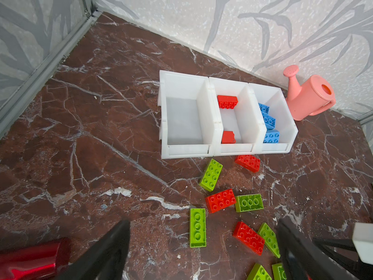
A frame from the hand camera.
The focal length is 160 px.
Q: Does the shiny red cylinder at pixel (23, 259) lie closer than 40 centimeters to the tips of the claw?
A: yes
